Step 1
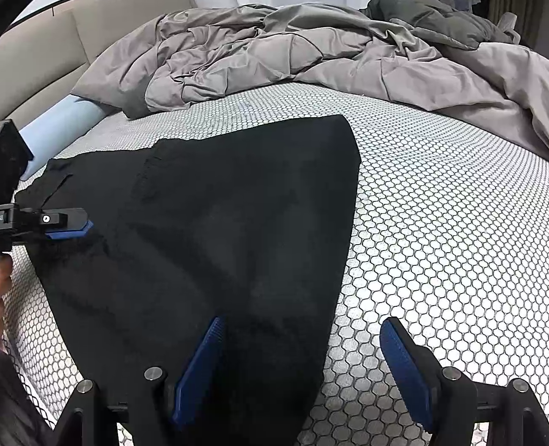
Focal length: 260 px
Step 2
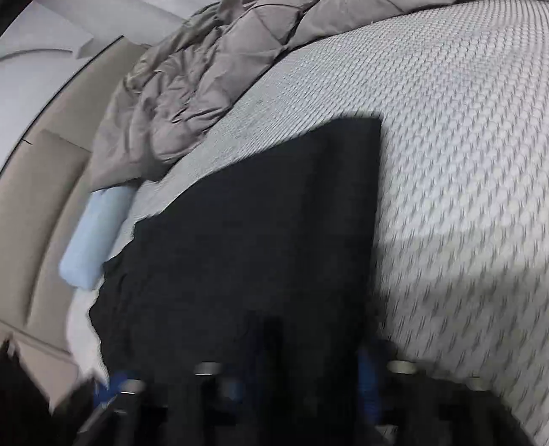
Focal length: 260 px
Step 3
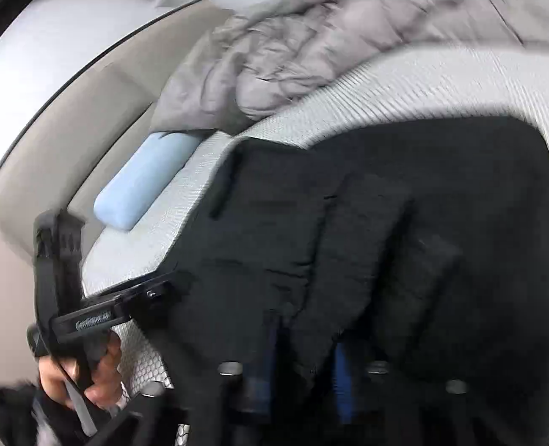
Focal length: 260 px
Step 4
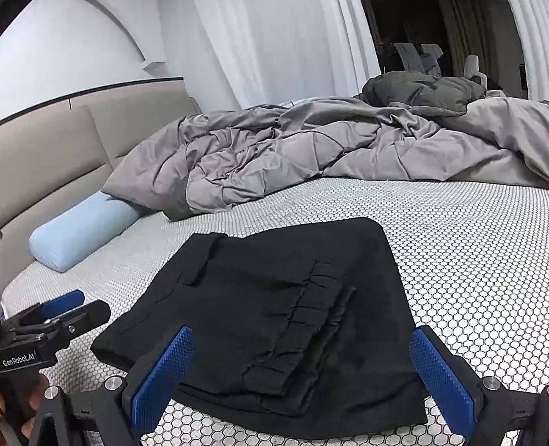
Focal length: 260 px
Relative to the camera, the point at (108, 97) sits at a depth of 125 centimeters.
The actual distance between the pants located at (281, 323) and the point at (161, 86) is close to 213 centimeters.
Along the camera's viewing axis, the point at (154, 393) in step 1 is 6 centimeters out.
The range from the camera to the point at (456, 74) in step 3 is 23 centimeters.
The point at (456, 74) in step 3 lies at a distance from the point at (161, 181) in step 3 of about 74 centimeters.
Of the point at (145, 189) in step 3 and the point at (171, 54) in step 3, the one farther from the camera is the point at (171, 54) in step 3.
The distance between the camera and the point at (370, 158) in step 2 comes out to 15 centimeters.
